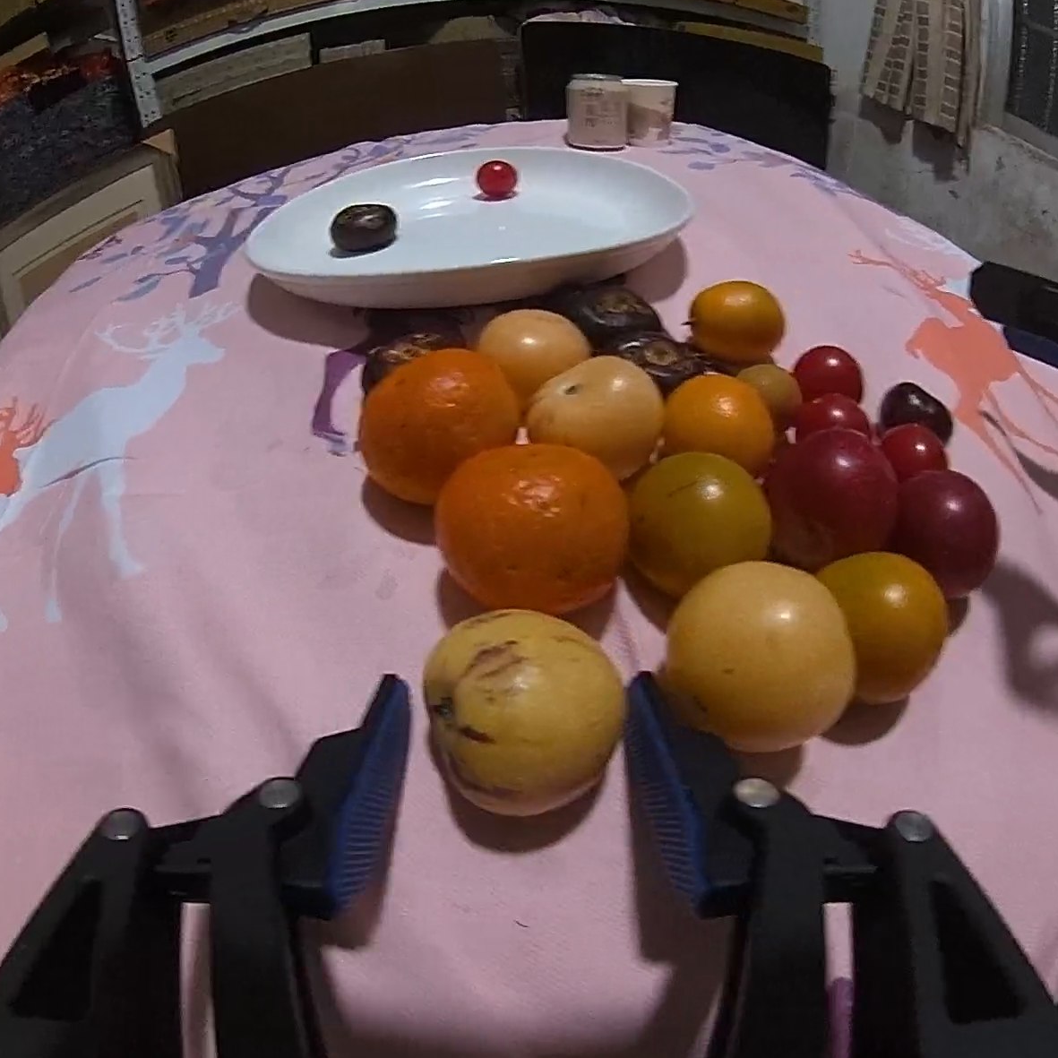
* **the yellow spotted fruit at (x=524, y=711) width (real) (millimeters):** 37
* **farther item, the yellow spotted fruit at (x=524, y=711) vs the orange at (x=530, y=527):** orange
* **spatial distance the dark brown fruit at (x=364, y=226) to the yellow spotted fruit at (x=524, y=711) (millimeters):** 291
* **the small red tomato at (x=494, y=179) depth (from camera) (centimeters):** 31.7
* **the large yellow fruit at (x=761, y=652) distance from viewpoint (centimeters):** 9.0
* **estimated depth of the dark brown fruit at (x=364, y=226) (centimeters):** 26.7
